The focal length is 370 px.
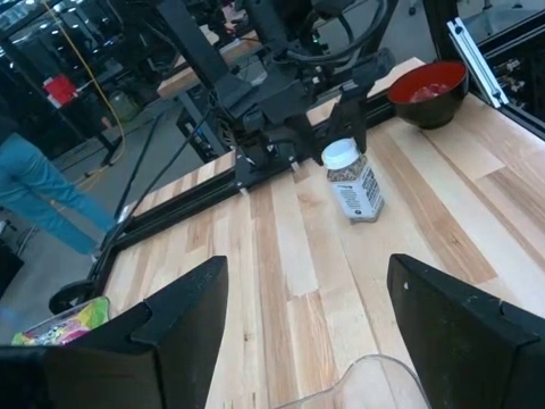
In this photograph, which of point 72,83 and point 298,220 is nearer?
point 298,220

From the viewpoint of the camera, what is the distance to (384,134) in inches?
24.70

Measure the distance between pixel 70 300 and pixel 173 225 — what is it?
0.228m

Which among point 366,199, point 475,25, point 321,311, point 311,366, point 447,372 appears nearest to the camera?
point 447,372

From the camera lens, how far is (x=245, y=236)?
23.88 inches

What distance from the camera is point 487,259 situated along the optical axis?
1.212ft

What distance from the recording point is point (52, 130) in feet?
15.522

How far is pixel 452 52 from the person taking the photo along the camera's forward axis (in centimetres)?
58.7

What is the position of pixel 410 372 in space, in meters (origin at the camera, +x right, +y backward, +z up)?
(0.125, -0.327, -0.152)

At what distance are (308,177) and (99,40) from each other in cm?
458.0

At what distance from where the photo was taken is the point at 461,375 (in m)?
0.071

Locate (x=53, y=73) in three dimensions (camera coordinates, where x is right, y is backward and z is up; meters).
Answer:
(-2.576, -4.367, 1.545)

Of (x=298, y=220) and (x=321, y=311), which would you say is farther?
(x=298, y=220)

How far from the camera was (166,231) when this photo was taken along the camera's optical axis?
75.4 centimetres

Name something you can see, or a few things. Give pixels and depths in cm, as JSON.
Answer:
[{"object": "jar", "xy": [352, 181], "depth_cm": 44.8}]

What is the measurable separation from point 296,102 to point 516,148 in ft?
0.986

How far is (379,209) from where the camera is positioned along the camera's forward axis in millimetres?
494

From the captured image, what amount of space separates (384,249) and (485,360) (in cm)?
39.5
